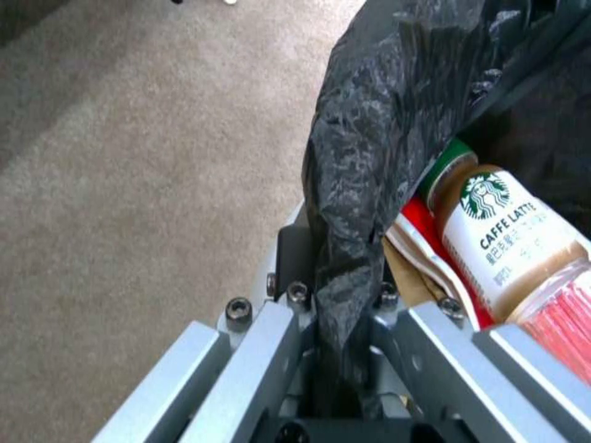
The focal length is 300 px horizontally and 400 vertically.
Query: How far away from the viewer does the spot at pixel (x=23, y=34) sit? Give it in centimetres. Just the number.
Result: 48.0
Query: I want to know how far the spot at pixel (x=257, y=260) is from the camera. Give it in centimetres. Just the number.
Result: 47.6
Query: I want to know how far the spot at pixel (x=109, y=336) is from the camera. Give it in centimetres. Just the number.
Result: 36.7
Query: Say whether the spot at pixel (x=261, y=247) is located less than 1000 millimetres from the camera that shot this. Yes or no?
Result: yes
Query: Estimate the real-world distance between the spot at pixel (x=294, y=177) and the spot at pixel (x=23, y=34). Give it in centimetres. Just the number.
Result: 47.2
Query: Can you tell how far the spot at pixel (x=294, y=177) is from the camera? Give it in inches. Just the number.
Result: 22.2
